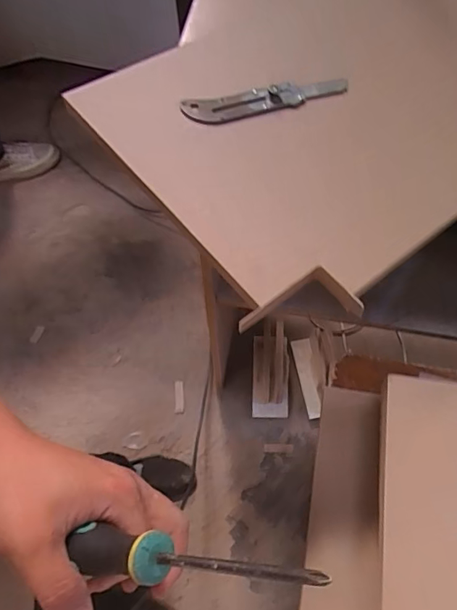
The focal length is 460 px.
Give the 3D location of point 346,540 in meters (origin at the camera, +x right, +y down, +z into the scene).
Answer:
(0.149, 0.298, 0.542)

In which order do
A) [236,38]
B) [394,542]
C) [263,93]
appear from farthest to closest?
[236,38], [263,93], [394,542]

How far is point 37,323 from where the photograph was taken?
139.4 cm

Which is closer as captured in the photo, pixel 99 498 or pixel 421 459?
pixel 99 498

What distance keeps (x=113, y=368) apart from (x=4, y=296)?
409mm

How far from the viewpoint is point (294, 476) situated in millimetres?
1144

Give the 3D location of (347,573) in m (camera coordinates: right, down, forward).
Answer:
(0.147, 0.334, 0.528)

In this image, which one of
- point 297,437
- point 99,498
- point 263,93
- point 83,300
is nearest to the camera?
point 99,498

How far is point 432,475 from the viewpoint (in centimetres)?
44.3

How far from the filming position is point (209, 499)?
1.133m

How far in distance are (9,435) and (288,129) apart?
41.5 cm

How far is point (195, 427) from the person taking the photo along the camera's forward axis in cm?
123.0

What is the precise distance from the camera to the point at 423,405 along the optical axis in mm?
455

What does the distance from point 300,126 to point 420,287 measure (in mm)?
406

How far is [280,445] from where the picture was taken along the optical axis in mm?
1190

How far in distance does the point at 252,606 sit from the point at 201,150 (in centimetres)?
98.8

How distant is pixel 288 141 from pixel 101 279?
3.408 feet

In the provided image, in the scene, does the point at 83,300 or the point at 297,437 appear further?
the point at 83,300

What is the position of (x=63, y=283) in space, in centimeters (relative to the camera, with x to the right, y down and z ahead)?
(-47.9, -5.4, 148.0)

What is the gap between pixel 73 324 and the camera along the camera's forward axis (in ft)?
4.576

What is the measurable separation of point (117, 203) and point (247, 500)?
3.338ft

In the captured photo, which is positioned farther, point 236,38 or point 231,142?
point 236,38

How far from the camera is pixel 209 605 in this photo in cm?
102.6
